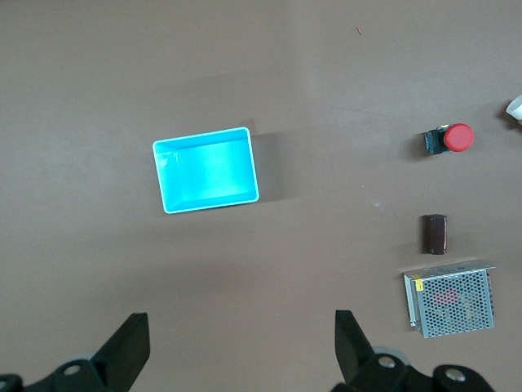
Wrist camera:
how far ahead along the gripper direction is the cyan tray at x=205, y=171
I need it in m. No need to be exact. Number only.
0.37

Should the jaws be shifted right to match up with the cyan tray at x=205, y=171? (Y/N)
N

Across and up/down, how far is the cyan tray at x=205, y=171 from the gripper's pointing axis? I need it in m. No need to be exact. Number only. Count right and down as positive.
(-0.09, -0.08)

